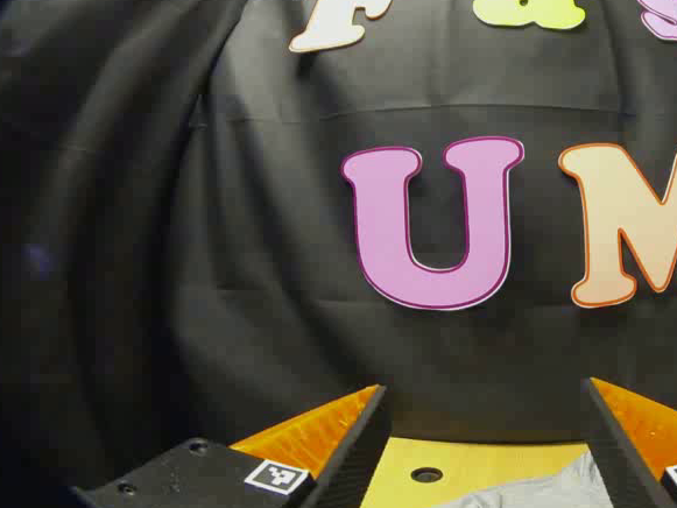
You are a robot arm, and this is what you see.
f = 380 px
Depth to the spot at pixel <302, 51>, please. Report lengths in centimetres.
approx. 71.8 centimetres

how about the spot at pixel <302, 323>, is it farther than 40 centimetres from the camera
yep

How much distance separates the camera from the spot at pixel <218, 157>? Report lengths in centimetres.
approx. 73.9 centimetres

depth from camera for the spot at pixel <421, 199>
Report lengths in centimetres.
approx. 60.1 centimetres

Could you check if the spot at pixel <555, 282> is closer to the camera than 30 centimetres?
nope

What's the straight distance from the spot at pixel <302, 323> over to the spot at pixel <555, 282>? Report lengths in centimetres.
approx. 45.9 centimetres

